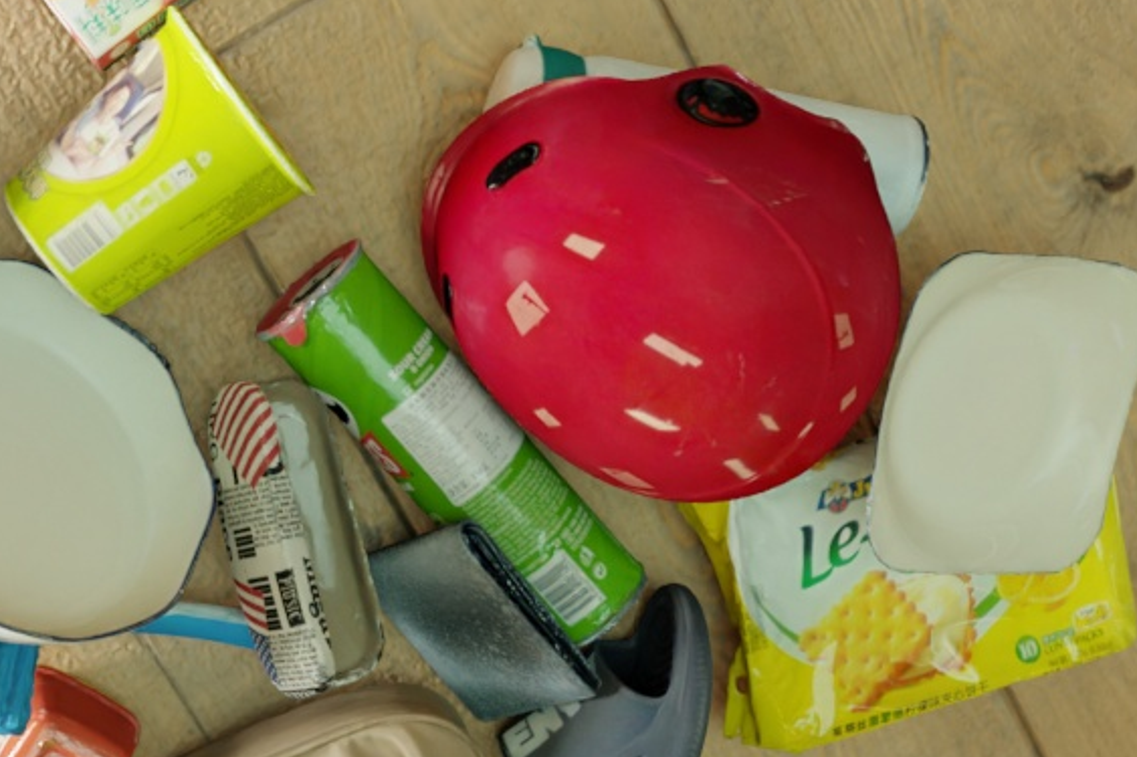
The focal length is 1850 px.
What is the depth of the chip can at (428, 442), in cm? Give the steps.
Edges: (297, 278), (618, 624)
Real size parallel to the image plane ≈ 24.4 cm
Apparent size = √((618 - 297)² + (624 - 278)²) = 472 px
Depth = focal length · real size / apparent size = 1850 · 24.4 / 472 = 95.6 cm
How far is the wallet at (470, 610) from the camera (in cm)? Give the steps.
Edges: (409, 539), (547, 709)
Real size parallel to the image plane ≈ 11.5 cm
Apparent size = √((547 - 409)² + (709 - 539)²) = 219 px
Depth = focal length · real size / apparent size = 1850 · 11.5 / 219 = 97.1 cm
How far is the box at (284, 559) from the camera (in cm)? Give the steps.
Edges: (248, 381), (330, 689)
Real size parallel to the image plane ≈ 16.2 cm
Apparent size = √((330 - 248)² + (689 - 381)²) = 319 px
Depth = focal length · real size / apparent size = 1850 · 16.2 / 319 = 93.9 cm
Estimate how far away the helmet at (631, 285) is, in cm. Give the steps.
Edges: (428, 282), (903, 285)
Real size parallel to the image plane ≈ 22.8 cm
Apparent size = √((903 - 428)² + (285 - 282)²) = 475 px
Depth = focal length · real size / apparent size = 1850 · 22.8 / 475 = 88.8 cm
